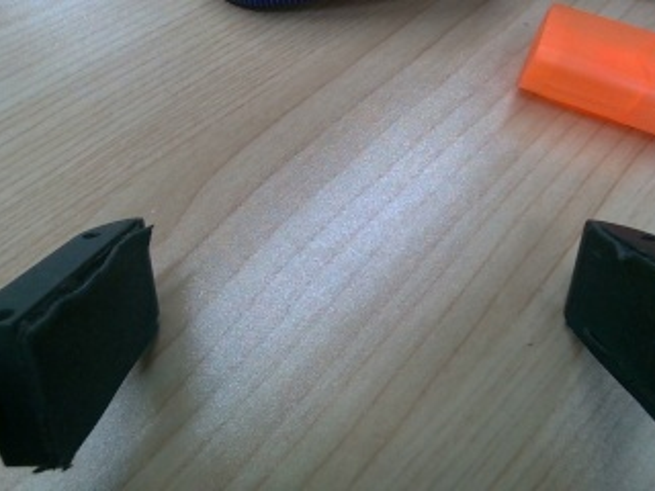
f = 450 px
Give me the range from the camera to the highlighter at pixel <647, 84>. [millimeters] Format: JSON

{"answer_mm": 105}

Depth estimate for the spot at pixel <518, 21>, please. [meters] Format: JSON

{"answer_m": 0.134}

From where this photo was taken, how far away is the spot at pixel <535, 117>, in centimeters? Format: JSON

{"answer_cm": 11.9}

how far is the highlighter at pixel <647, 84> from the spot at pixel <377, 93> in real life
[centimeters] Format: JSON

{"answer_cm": 6.6}

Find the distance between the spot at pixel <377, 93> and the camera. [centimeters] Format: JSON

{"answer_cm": 12.3}

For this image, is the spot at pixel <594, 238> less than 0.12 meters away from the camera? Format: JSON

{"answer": true}

